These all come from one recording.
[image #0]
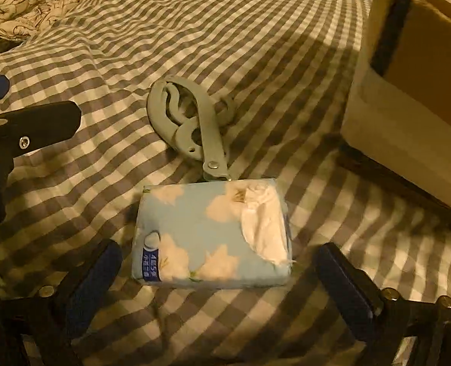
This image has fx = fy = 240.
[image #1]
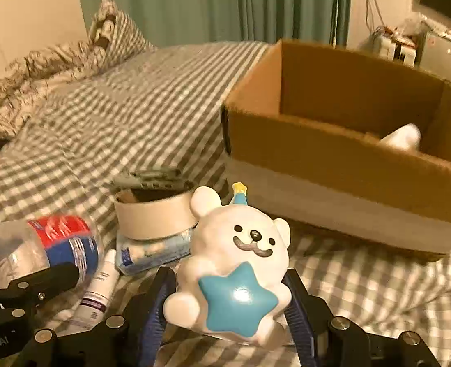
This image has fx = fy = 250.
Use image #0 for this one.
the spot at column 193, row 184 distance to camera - 11.6 cm
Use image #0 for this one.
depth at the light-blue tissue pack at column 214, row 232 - 10.2 cm
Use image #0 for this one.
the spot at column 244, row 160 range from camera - 15.1 cm
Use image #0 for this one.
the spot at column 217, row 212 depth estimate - 10.7 cm
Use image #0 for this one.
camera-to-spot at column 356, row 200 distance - 12.0 cm
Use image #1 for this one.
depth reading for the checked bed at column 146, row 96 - 43.1 cm
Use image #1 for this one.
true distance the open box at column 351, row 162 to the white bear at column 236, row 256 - 9.3 cm
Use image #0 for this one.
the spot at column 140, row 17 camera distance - 26.8 cm
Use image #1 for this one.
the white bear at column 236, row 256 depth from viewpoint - 9.3 cm
